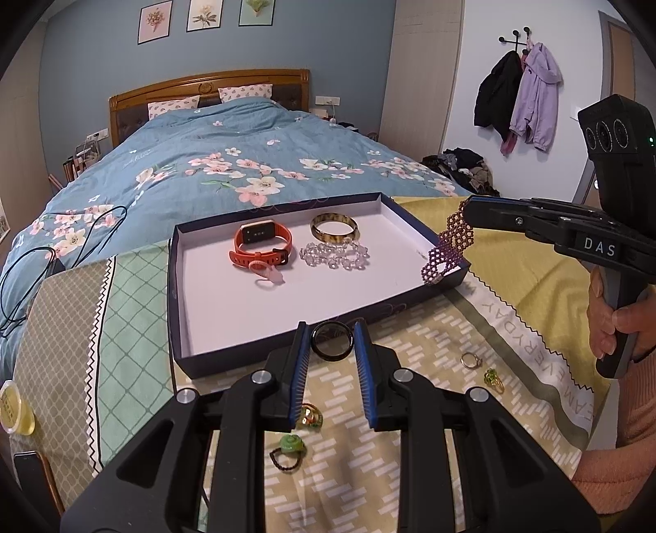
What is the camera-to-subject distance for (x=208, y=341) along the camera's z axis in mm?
186

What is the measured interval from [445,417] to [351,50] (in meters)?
2.723

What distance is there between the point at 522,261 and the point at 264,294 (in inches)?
15.28

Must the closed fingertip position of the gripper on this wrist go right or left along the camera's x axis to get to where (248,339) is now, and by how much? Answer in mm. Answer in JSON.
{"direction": "left", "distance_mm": 68}

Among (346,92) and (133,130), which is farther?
(346,92)

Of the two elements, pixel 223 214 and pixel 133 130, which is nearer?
pixel 223 214

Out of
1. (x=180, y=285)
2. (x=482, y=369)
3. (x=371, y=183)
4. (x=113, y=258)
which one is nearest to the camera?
(x=482, y=369)

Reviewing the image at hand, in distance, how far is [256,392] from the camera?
0.070 m

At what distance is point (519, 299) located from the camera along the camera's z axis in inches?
10.00

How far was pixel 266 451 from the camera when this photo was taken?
0.126 metres

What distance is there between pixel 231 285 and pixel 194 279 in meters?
0.044

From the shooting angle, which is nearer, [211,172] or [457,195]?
[211,172]

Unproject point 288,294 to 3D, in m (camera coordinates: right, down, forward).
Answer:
(-0.041, 0.029, 0.238)

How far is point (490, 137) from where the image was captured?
4.466 feet

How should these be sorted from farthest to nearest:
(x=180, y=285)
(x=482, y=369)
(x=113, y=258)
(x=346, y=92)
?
(x=346, y=92) > (x=113, y=258) > (x=180, y=285) > (x=482, y=369)

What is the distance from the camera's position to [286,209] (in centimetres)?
32.0

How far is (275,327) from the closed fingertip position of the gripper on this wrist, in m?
0.092

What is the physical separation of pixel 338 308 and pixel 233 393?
0.549ft

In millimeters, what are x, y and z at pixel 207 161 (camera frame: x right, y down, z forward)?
(-372, -309, 651)

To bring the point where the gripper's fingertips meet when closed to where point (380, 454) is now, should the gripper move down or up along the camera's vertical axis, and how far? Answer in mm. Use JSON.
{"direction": "down", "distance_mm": 93}

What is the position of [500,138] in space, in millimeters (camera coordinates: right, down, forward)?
(1170, -863, 1285)

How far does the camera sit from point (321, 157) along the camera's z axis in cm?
92.6

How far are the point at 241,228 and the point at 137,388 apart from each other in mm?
200

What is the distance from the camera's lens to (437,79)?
156.0cm

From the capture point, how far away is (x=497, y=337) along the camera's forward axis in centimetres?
21.4

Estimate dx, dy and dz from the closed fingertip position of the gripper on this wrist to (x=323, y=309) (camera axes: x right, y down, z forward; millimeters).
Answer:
(-6, 7, 98)

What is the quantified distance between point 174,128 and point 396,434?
1.802 meters
